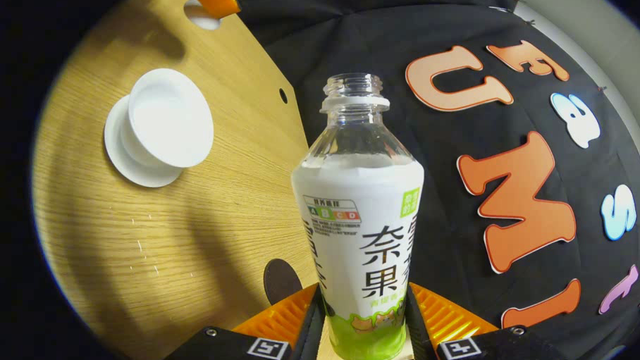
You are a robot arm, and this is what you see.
How far off is the spot at [479, 81] from whoever took this picture?
Answer: I'd say 54.8 cm.
Compute the depth of the spot at [273, 25] in camera coordinates.
Answer: It's about 65.4 cm away.
i need the depth for the spot at [357, 152]
Answer: It's 8.5 cm away.
What depth would a depth sensor at the camera report for the spot at [421, 318]?
Answer: Close to 8.6 cm.
17 cm — is the spot at [495, 290] closer than that to the camera?
Answer: no
From where this photo was taken, how far away is the spot at [524, 144]?
Answer: Approximately 45.3 cm.
